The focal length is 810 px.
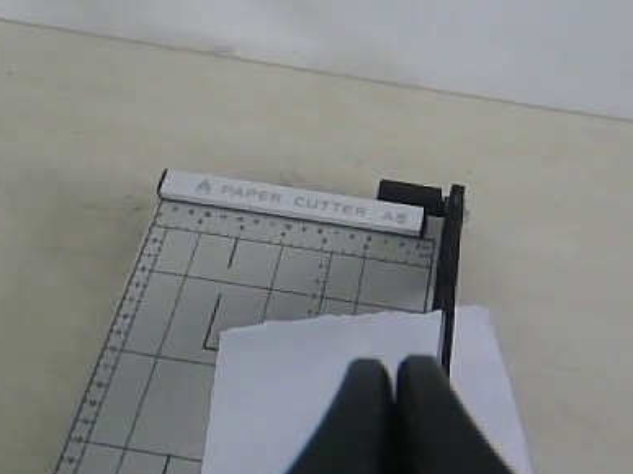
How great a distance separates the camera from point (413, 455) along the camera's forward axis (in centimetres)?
9.1

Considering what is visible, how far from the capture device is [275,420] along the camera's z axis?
43.4 centimetres

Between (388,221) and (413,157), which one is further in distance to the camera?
(413,157)

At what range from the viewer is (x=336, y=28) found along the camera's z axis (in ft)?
1.880

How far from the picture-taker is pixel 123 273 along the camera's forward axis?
52.7 centimetres

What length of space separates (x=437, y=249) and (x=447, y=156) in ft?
0.352

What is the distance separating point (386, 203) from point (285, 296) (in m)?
0.084

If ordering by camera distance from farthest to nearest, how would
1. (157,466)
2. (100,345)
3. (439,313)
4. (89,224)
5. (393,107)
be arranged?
(393,107) → (89,224) → (100,345) → (439,313) → (157,466)

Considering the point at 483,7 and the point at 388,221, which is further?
the point at 483,7

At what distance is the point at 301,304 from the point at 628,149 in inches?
10.64

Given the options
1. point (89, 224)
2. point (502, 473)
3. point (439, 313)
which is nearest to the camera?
point (502, 473)

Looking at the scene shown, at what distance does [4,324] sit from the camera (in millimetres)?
512

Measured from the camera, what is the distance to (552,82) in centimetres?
56.4

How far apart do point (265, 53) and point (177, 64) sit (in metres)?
0.068

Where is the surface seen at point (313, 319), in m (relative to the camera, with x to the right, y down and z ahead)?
(-0.002, 0.047, 0.463)

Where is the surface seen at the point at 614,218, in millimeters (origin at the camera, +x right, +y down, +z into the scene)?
(201, -12, 533)

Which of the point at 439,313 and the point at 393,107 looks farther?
the point at 393,107

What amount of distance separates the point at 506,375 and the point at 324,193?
0.507ft

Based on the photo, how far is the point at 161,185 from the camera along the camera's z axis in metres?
0.508

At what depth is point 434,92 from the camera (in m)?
0.599

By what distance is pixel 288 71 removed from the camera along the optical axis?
0.616 m

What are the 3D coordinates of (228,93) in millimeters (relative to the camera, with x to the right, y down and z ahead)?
(-66, -107, 606)

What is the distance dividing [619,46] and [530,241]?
14.3 centimetres
